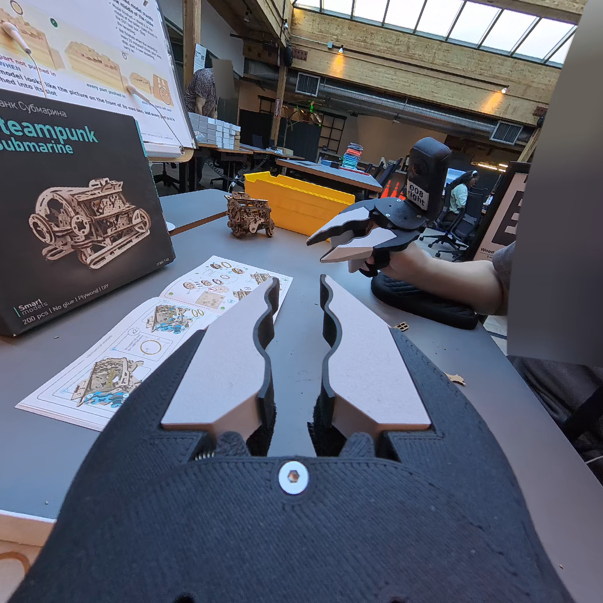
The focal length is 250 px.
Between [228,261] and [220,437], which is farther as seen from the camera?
[228,261]

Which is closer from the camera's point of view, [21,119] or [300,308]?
[21,119]

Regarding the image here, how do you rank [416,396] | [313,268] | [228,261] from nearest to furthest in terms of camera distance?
[416,396] → [228,261] → [313,268]

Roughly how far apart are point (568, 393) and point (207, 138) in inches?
139.20

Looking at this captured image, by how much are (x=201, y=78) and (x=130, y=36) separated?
3.225m

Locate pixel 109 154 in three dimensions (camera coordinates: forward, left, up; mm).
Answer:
(261, 199, 152)

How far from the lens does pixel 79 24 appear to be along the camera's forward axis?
0.936 feet

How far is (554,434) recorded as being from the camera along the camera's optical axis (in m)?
0.262

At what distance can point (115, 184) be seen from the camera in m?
0.271

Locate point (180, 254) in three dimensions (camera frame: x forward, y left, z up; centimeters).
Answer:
(40.8, 19.6, 7.6)

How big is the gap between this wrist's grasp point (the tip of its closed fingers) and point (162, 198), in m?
0.651

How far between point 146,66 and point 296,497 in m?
0.548

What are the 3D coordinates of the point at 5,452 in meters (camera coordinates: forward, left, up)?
(0.149, 0.174, -0.089)

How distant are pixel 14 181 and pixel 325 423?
0.287m

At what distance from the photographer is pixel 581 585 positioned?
0.158 m

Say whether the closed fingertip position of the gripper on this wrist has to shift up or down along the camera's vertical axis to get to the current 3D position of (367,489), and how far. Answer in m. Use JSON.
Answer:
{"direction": "down", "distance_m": 0.050}

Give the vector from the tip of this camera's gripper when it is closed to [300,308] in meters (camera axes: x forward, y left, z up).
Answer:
(0.202, 0.001, -0.024)

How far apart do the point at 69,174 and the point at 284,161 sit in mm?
1740

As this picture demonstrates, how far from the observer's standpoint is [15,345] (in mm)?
207

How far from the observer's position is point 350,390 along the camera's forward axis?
7.2cm

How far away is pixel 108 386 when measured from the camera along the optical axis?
0.196 m

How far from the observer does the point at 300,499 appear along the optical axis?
0.047 metres

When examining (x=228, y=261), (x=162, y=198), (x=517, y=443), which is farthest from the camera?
(x=162, y=198)

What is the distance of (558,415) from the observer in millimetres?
294

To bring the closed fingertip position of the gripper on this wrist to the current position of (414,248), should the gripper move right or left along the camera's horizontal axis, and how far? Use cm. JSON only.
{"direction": "right", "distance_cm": 17.4}

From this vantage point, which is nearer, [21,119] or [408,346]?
[408,346]

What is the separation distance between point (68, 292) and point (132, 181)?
141 mm
